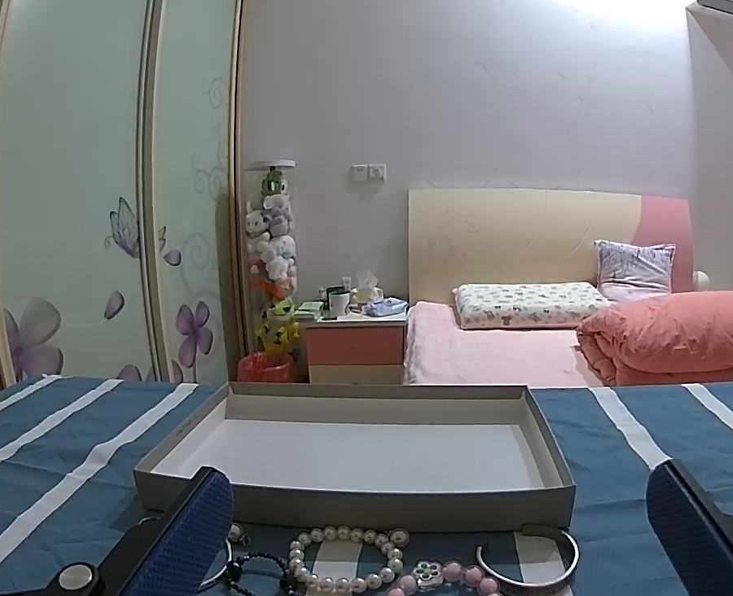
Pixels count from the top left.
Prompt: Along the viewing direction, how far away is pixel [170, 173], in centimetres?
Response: 179.7 centimetres

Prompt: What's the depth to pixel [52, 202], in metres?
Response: 1.150 metres

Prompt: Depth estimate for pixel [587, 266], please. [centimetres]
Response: 225.8 centimetres

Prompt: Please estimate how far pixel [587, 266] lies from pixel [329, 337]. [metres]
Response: 1.274 metres

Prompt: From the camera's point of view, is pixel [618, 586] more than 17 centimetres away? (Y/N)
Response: Y

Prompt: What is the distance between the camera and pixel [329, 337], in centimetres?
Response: 218.4 centimetres

